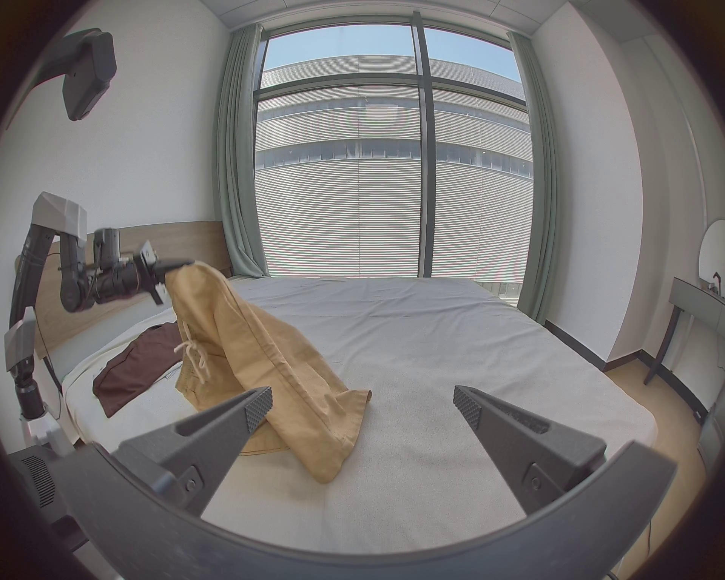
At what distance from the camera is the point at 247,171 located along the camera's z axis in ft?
3.97

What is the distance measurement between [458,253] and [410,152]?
2.899ft

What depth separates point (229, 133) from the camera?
3.522 ft

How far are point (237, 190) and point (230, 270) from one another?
0.66m

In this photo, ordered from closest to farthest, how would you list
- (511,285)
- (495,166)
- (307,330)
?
(307,330)
(495,166)
(511,285)

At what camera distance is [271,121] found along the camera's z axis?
4.001 feet

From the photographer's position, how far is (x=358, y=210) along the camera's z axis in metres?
1.45

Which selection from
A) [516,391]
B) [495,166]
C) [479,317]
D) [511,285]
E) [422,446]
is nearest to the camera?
[422,446]

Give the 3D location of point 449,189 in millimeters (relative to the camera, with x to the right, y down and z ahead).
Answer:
(647, -744, 1283)

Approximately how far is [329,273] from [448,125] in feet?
4.97

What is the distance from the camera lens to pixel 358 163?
4.397 feet

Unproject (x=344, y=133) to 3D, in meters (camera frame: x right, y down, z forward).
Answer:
(-0.135, -1.211, 1.267)

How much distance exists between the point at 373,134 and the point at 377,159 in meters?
0.21

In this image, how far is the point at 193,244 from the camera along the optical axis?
1.07 meters

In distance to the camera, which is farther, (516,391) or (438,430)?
(516,391)

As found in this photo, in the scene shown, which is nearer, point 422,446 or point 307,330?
point 422,446

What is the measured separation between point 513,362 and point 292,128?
6.478ft

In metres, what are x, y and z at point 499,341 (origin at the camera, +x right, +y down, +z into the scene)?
(0.488, 0.180, 0.592)

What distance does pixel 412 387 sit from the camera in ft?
1.41

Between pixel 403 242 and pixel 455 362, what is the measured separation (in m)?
1.18

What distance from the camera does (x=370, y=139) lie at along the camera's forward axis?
1284mm

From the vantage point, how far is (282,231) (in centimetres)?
147.1

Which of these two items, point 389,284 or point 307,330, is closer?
point 307,330
